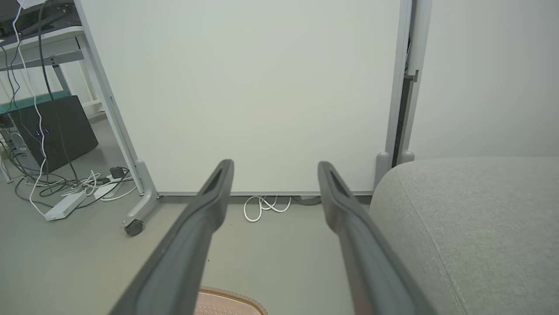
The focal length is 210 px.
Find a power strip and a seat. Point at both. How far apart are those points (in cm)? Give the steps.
Power strip: at (65, 205), depth ≈ 102.4 cm
Seat: at (471, 219), depth ≈ 28.5 cm
Gap in the image plane ≈ 134.6 cm
Depth gap = 102.4 - 28.5 = 73.9 cm
Distance = √(gap in the image plane² + depth gap²) = √(134.6² + 73.9²) = 153.6 cm
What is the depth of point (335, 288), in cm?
57.6
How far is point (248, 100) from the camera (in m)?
0.72
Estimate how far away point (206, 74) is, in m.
0.70
